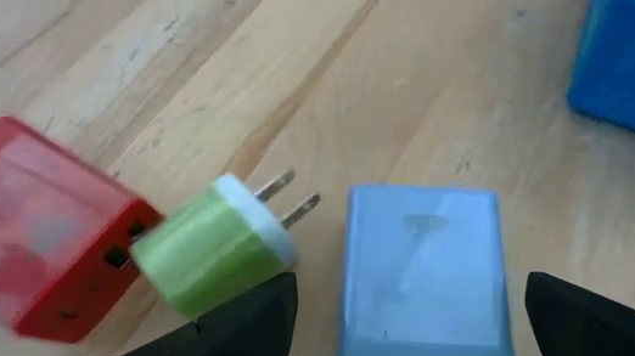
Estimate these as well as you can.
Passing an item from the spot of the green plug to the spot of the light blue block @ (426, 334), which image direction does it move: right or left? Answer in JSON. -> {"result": "right"}
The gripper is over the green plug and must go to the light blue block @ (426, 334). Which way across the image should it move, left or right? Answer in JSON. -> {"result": "right"}
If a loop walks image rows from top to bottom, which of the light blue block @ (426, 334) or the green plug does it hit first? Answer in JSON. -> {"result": "the green plug"}
